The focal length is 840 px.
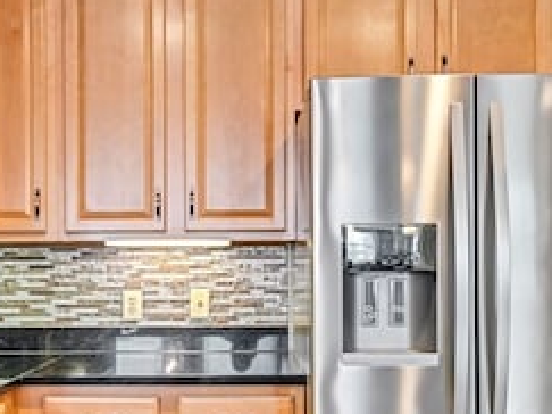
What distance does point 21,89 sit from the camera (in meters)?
2.82

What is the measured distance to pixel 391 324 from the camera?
7.48ft

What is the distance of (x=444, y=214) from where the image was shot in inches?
88.1

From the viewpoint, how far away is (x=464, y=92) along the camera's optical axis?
226cm

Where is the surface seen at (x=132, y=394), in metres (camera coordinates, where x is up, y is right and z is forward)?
(-0.56, -0.43, 2.46)

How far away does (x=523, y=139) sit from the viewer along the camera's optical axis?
7.40ft

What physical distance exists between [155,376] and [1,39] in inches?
49.5

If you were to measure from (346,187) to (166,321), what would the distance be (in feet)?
3.64

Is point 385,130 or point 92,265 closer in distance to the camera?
point 385,130

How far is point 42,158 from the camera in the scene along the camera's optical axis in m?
2.81

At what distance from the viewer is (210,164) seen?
2830mm

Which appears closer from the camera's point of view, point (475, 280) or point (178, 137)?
point (475, 280)

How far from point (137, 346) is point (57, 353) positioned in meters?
0.29

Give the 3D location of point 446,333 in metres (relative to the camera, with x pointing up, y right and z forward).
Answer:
(-0.33, 0.44, 2.20)

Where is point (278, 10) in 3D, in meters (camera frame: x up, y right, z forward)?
(0.65, 0.00, 2.86)

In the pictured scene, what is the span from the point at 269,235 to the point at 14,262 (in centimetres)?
98

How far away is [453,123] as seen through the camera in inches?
88.0

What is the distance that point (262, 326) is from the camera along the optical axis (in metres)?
3.09

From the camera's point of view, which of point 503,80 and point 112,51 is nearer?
point 503,80

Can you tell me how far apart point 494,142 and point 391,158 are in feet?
0.85

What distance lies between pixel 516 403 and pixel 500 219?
1.59 ft
